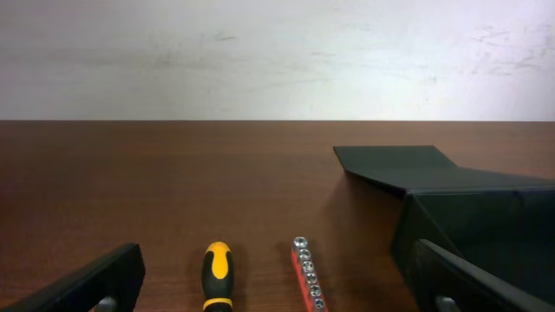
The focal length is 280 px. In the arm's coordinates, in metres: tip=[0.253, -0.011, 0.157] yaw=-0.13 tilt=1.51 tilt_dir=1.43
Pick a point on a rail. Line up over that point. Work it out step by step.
Rail: pixel (308, 277)
Spot straight below the gripper: below the picture
Offset right in the picture ≈ 0.035 m
Offset up in the picture ≈ 0.106 m
Picture right, in the arm's axes = (cos(yaw), sin(yaw)) = (cos(-0.13), sin(-0.13)) = (0.992, -0.130)
Picture up, in the arm's axes = (-sin(yaw), cos(yaw)) = (0.130, 0.992)
Move = offset right × picture right + offset up × picture up = 0.035 × (0.992, -0.130) + 0.106 × (0.130, 0.992) = (0.049, 0.101) m
New position = tip + move = (0.253, -0.011) + (0.049, 0.101) = (0.302, 0.090) m
Length of the move = √(0.049² + 0.101²) = 0.112 m
Lined up to begin with (within 0.02 m)? 0.112 ≥ 0.02, so no
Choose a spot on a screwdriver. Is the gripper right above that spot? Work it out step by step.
Screwdriver: pixel (217, 270)
Spot straight below the gripper: below the picture
Offset right in the picture ≈ -0.049 m
Offset up in the picture ≈ 0.106 m
Picture right, in the arm's axes = (cos(yaw), sin(yaw)) = (cos(-0.13), sin(-0.13)) = (0.992, -0.130)
Picture up, in the arm's axes = (-sin(yaw), cos(yaw)) = (0.130, 0.992)
Move = offset right × picture right + offset up × picture up = -0.049 × (0.992, -0.130) + 0.106 × (0.130, 0.992) = (-0.035, 0.112) m
New position = tip + move = (0.253, -0.011) + (-0.035, 0.112) = (0.218, 0.101) m
Length of the move = √((-0.035)² + 0.112²) = 0.117 m
Lined up (within 0.02 m)? 0.117 ≥ 0.02, so no
